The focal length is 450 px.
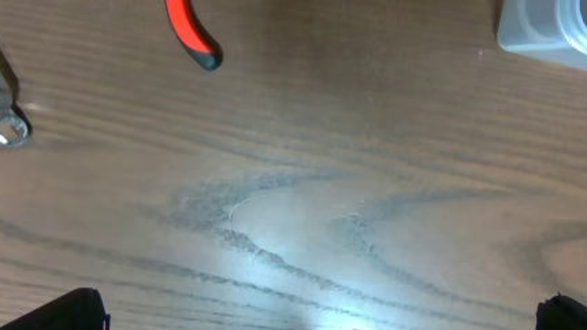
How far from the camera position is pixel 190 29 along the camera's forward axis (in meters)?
0.26

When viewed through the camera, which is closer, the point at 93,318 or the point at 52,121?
the point at 93,318

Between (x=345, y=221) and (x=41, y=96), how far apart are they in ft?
0.64

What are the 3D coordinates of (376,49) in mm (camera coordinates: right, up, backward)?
(49, 67, -256)

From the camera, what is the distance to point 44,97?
0.27m

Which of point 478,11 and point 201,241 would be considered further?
point 201,241

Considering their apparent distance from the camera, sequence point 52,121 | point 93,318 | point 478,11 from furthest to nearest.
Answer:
point 52,121, point 478,11, point 93,318

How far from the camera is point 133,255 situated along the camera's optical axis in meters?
0.28

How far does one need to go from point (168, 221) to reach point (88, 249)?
55 millimetres

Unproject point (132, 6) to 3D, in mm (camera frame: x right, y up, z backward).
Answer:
(-92, 91, -260)

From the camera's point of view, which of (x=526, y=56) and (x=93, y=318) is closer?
(x=93, y=318)

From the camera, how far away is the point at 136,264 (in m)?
0.28

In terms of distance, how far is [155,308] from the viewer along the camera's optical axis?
0.29 meters

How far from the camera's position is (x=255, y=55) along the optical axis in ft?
0.85

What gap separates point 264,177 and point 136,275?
0.338 feet

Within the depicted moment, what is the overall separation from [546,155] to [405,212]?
93mm

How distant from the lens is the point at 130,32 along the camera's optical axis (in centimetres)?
26.3

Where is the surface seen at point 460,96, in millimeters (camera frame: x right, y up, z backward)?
(99, 41, -257)

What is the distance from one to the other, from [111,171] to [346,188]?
14.3 centimetres

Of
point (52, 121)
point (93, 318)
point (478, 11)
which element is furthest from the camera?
point (52, 121)

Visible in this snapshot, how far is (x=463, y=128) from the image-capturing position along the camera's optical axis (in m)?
0.26

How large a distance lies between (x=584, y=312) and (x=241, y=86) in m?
0.22

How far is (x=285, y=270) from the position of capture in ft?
0.92
